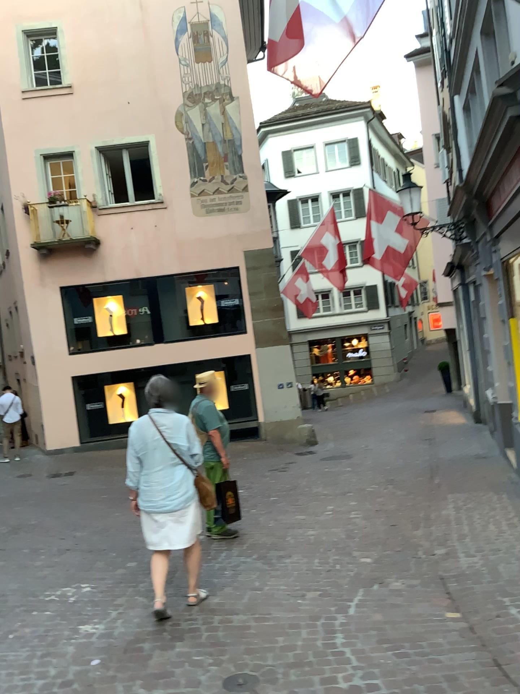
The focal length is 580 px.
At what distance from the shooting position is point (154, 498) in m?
3.93

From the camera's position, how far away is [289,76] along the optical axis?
4453mm

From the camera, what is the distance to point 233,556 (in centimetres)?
488

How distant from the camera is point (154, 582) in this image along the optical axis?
3.88 m

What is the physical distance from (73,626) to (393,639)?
6.75 feet

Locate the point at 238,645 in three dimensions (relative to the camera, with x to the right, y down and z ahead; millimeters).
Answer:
(-118, 1771, 3350)

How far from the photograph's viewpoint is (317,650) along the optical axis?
3.22 m

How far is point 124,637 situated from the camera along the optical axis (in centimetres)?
358

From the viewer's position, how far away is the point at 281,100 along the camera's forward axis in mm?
4746

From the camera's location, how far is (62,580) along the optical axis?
4711 millimetres

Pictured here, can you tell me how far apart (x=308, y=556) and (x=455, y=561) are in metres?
1.16

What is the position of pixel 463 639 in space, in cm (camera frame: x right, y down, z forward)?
(113, 166, 320)

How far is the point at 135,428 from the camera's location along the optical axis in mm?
3975

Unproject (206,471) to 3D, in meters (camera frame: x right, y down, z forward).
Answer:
(-0.38, 0.96, 4.20)
